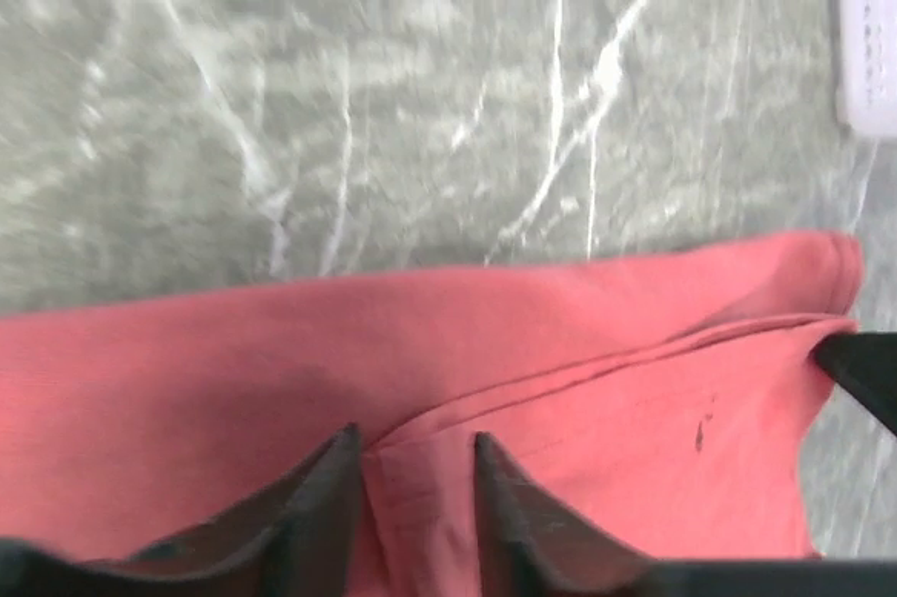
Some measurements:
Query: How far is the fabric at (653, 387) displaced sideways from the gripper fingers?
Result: 0.078 m to the right
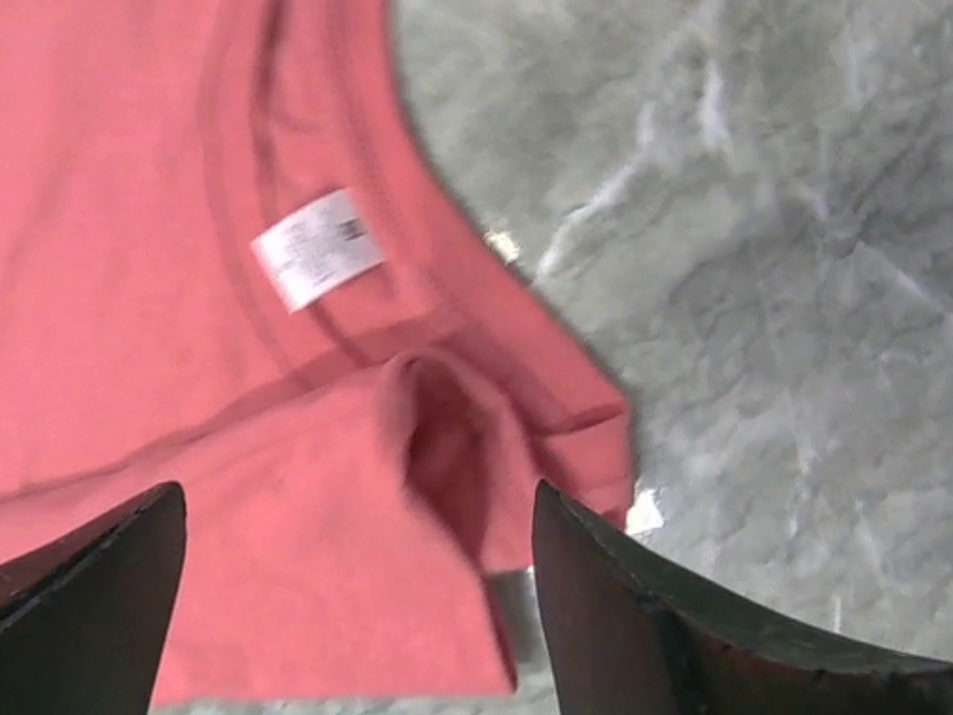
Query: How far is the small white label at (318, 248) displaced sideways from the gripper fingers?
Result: 0.015 m to the left
